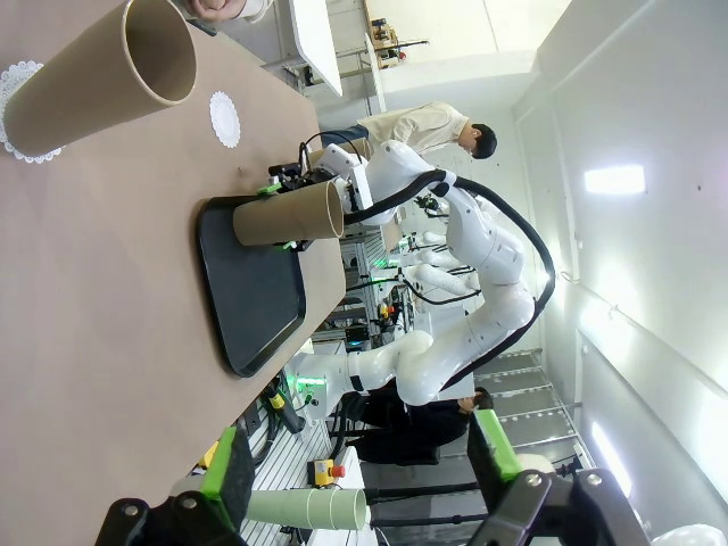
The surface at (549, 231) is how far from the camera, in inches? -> Approx. 181.8 in.
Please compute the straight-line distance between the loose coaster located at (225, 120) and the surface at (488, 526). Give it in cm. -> Approx. 67.4 cm.
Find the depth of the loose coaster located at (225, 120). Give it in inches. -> Approx. 24.3 in.
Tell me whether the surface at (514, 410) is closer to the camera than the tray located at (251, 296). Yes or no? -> No.
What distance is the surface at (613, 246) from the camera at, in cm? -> Approx. 305.5 cm.
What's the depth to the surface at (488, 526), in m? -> Approx. 0.074 m.
